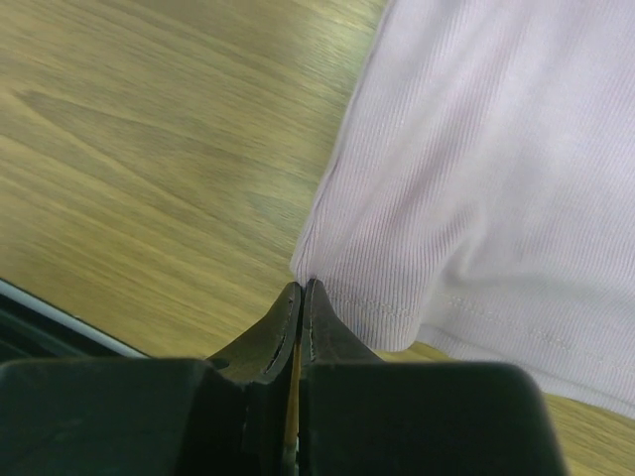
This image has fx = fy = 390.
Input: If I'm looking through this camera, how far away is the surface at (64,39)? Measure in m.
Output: 0.172 m
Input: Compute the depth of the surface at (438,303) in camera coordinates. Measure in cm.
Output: 17.0 cm
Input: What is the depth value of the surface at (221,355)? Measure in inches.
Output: 3.2 in
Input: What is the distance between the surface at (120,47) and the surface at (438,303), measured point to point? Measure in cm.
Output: 17.8 cm
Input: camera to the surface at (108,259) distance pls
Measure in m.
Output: 0.203 m
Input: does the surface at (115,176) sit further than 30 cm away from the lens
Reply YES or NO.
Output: NO
